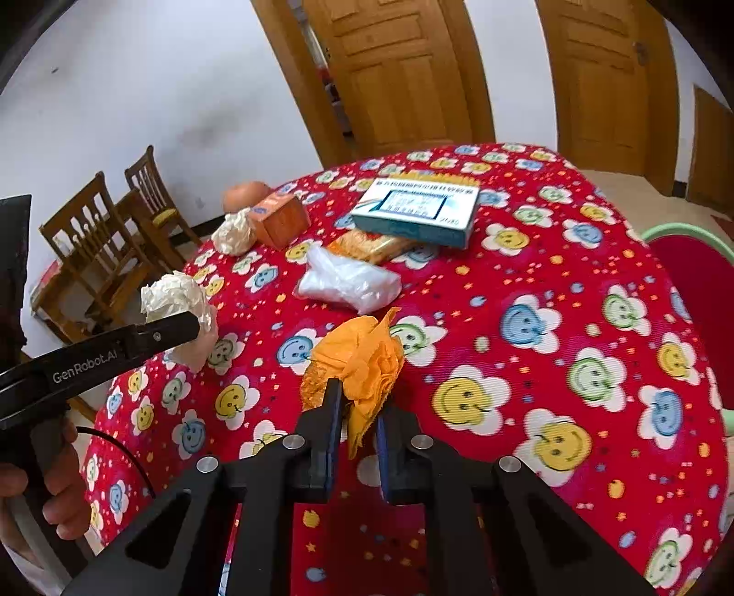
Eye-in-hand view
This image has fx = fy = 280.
Query: What depth would a depth sensor at the camera report for the spot at pixel (418,343) (metres)? Digits only.
Result: 0.158
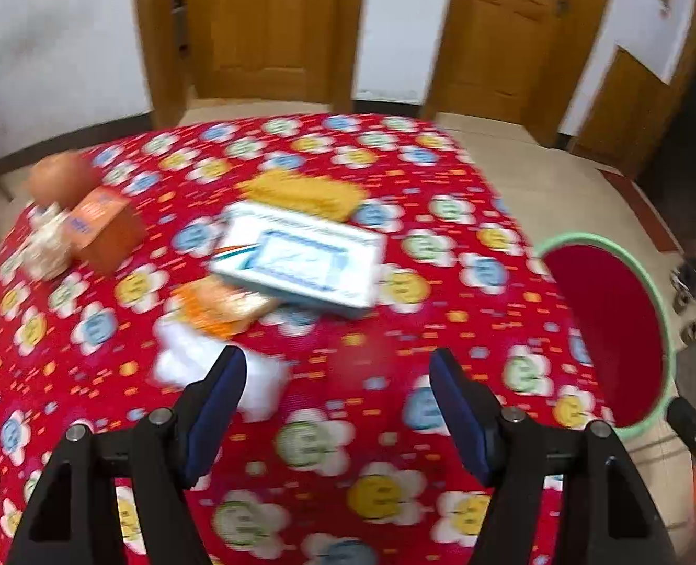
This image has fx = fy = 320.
Query: What depth would a depth sensor at the camera report for the spot at pixel (497,62) (metres)? Digits only.
Result: 1.373
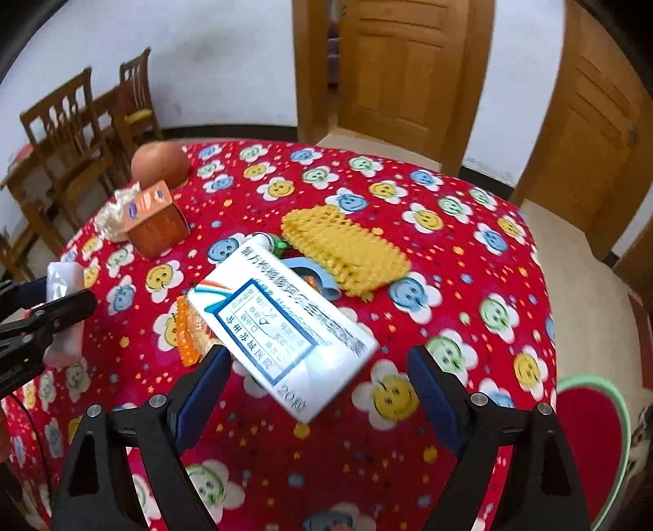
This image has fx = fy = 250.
Query: What depth would a depth sensor at the camera report for the spot at pixel (451,144) (metres)? Digits only.
Result: 1.068
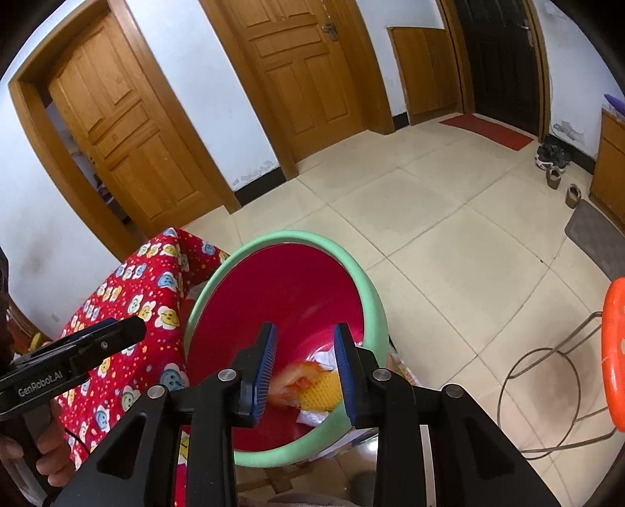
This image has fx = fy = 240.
Query: What depth would a depth sensor at the camera report for the spot at pixel (295,146) (metres)? Digits only.
Result: 1.637
